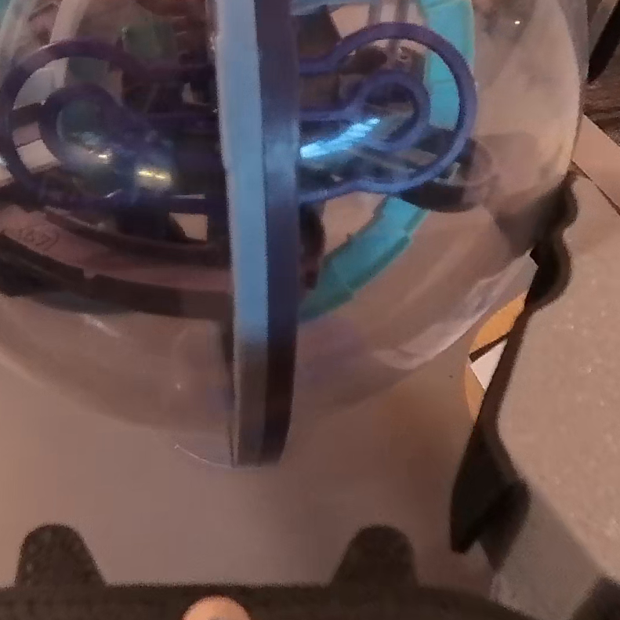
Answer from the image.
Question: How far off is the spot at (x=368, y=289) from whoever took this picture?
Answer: Approximately 10.2cm.

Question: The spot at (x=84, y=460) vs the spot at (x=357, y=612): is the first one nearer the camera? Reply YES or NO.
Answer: NO

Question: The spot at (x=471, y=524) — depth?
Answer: The depth is 8.3cm.

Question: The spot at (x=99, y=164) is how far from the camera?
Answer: Its depth is about 8.5cm.

